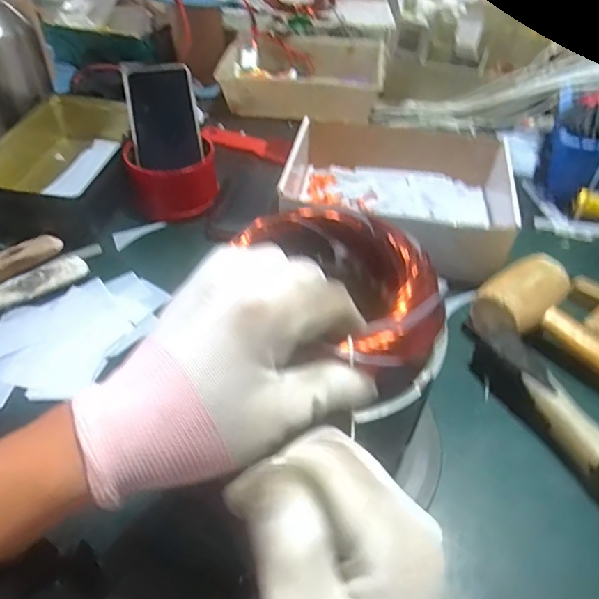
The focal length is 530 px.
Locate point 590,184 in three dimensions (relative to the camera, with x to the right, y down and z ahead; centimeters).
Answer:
(35.0, -13.9, 63.3)

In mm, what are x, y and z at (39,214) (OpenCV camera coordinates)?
(-289, -95, 585)

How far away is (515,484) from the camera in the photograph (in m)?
0.417

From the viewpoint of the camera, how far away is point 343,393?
261 mm

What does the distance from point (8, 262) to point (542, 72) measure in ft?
2.434

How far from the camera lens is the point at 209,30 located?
0.864 metres

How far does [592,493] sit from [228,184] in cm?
49.7

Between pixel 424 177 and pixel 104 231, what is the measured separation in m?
0.394

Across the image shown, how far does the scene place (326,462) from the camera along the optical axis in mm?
187

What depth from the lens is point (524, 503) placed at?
40.9 cm

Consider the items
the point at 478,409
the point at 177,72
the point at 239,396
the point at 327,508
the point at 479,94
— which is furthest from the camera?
the point at 479,94

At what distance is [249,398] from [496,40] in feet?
2.727

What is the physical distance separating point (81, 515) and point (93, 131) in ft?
1.903

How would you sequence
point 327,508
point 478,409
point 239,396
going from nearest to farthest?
point 327,508
point 239,396
point 478,409

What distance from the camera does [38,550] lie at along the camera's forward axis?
0.242 meters

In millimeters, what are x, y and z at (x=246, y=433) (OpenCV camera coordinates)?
(-23, 59, 231)

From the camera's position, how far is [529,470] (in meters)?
0.421

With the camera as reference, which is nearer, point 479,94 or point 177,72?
point 177,72

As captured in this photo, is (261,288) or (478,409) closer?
(261,288)

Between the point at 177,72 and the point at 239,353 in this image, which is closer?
the point at 239,353

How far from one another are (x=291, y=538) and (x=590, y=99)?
0.708 meters

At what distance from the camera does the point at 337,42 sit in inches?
35.21

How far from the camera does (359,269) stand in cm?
36.9
